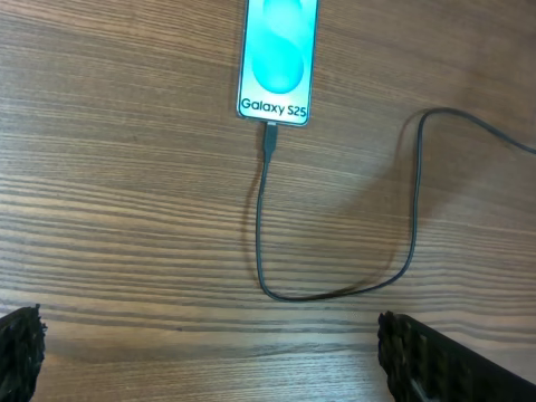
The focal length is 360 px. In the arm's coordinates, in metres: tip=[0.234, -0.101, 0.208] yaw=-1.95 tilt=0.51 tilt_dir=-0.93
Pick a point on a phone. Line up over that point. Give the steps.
Phone: at (280, 20)
Going straight down, the gripper lands at: (143, 233)
Offset right in the image ≈ 0.120 m
Offset up in the image ≈ 0.192 m
Image right, in the arm's axes = (cos(yaw), sin(yaw)) = (cos(-1.95), sin(-1.95)) = (-0.370, -0.929)
Image up, in the arm's axes = (-sin(yaw), cos(yaw)) = (0.929, -0.370)
Move = offset right × image right + offset up × image up = 0.120 × (-0.370, -0.929) + 0.192 × (0.929, -0.370) = (0.134, -0.183) m
Goal = tip + move = (0.234, -0.101) + (0.134, -0.183) = (0.368, -0.284) m
Length of the move = √(0.134² + (-0.183)²) = 0.227 m
Lined up before the move (within 0.02 m)? 0.227 ≥ 0.02, so no
